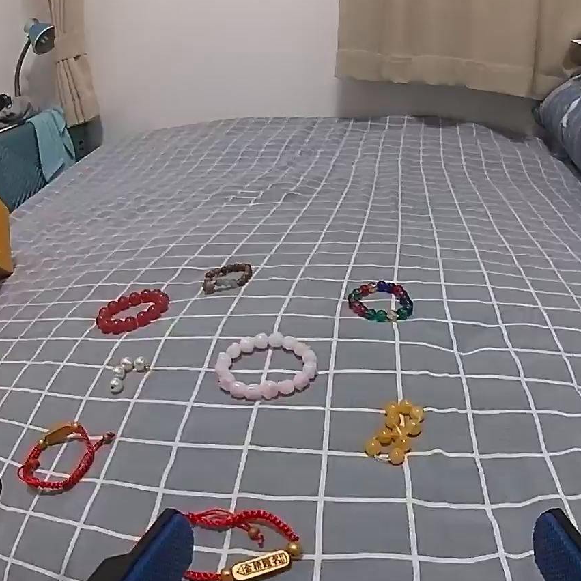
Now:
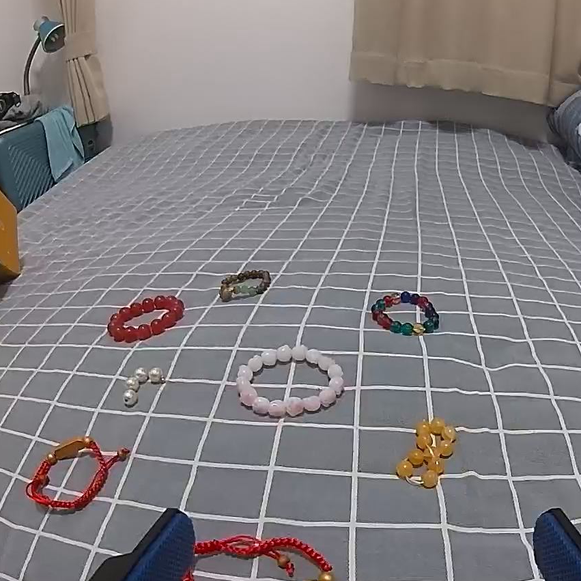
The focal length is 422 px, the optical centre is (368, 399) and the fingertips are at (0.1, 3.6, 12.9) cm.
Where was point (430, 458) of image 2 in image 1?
[398, 437]
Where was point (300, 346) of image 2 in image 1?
[276, 333]
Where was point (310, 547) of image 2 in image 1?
[279, 518]
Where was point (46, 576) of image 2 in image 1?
[35, 551]
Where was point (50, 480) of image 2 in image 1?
[40, 464]
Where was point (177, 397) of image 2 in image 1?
[160, 384]
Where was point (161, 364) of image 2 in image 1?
[146, 354]
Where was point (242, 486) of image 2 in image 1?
[218, 464]
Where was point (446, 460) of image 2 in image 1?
[414, 438]
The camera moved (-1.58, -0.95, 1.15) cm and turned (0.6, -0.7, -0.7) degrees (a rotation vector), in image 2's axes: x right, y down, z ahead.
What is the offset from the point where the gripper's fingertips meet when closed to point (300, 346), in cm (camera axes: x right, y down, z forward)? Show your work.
Same point in image 1: (276, 333)
Lens distortion: small
With the camera's turn undone = (276, 333) rotated by (-0.6, 0.7, 0.7) degrees = (282, 337)
Shift in x = 282 − 300 = -18 px
Pixels from centre = 282 − 368 = -86 px
Depth = (focal length × move right − pixels from centre × move ahead) / shift = (422 × (-1.58) − (-86) × 1.15) / (-18) = (-666.76 − (-98.9)) / (-18) = -567.86 / (-18) = 31.5 cm
Right of the camera = (x − centre x) × depth / focal length = (300 − 368) × 31.5 / 422 = -5.1 cm
Down from the camera = (y − centre y) × depth / focal length = (346 − 399) × 31.5 / 422 = -4.0 cm
From the fingertips = (right, down, depth) − fingertips = (-5.1, -4.0, 31.5) − (0.1, 3.6, 12.9) = (-5.2, -7.6, 18.6) cm
Between the fingers? no
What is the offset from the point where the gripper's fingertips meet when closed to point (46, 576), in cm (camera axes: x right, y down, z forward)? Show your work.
Same point in image 1: (35, 551)
Lens distortion: too large to triangulate
Estimated depth ≈ 17.4 cm
Right of the camera ≈ -18.6 cm
Down from the camera ≈ 10.3 cm
From the fingertips = (right, down, depth) − fingertips = (-18.6, 10.3, 17.4) − (0.1, 3.6, 12.9) = (-18.7, 6.7, 4.5) cm
Between the fingers? no
